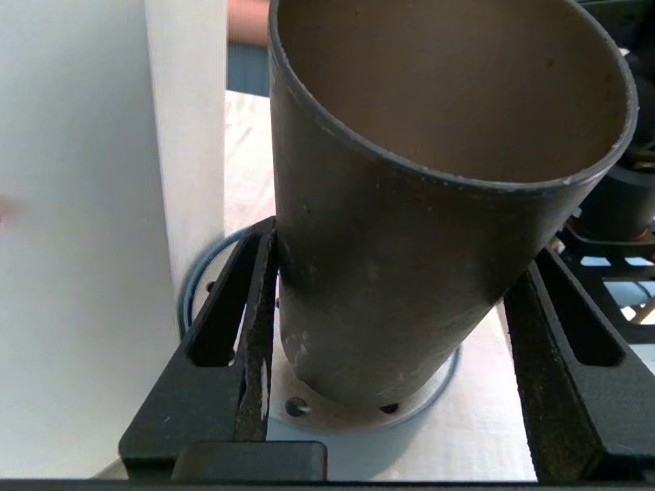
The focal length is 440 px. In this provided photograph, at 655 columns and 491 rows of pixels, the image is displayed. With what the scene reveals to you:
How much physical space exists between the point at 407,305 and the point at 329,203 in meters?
0.036

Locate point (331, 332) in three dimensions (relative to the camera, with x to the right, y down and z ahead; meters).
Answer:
(0.001, 0.026, 0.133)

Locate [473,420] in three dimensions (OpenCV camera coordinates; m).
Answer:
(0.075, 0.089, 0.222)

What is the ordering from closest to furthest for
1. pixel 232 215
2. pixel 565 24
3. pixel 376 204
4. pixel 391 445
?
pixel 376 204, pixel 565 24, pixel 391 445, pixel 232 215

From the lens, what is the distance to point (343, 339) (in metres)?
0.134

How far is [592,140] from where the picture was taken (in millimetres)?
105

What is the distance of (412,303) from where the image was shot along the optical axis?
110 millimetres

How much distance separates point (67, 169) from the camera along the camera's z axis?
106 millimetres

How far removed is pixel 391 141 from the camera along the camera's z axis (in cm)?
15.7

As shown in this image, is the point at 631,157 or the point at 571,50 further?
the point at 631,157

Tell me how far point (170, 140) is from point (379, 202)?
79mm

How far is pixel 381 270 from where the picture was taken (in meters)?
0.101

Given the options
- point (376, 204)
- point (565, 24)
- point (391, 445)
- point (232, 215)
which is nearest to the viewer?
point (376, 204)

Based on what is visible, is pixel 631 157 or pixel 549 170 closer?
pixel 549 170

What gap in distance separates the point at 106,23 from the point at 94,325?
8.7cm

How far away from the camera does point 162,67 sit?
0.389 ft

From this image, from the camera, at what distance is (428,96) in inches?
5.73

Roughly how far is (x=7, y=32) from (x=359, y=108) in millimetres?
95

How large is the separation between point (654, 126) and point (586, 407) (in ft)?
1.118

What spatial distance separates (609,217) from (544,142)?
13.14 inches

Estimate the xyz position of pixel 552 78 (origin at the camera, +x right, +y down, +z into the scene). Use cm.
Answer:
(6.1, -4.5, 11.8)

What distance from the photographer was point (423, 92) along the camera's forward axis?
5.72 inches
